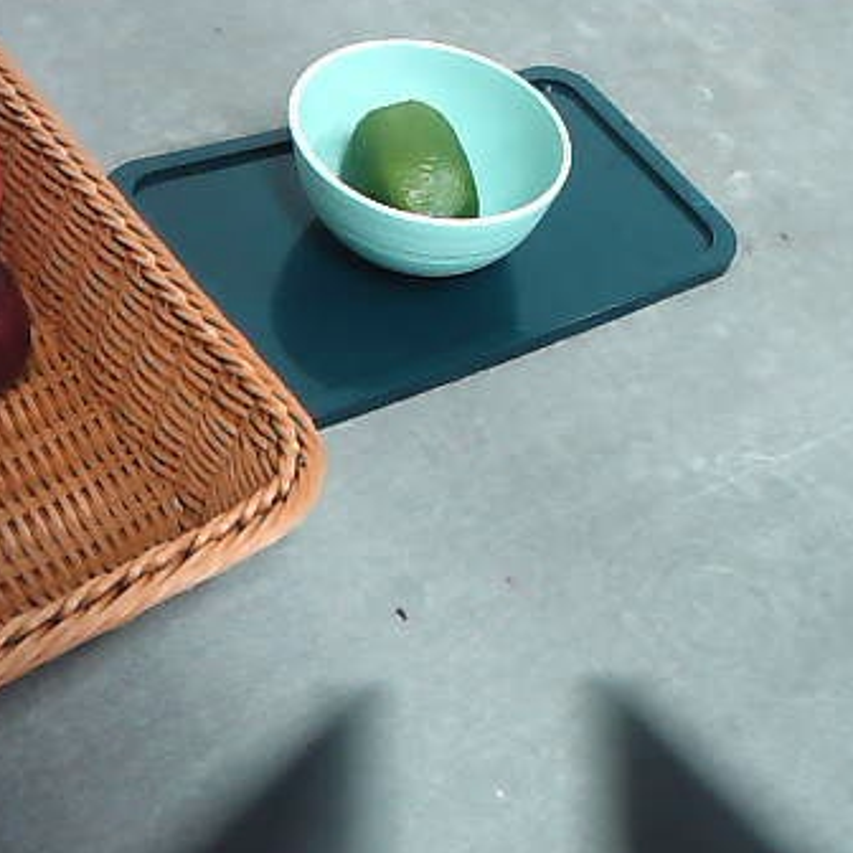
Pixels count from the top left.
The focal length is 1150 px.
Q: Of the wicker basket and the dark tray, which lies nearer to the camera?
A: The wicker basket.
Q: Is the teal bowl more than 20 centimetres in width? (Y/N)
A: N.
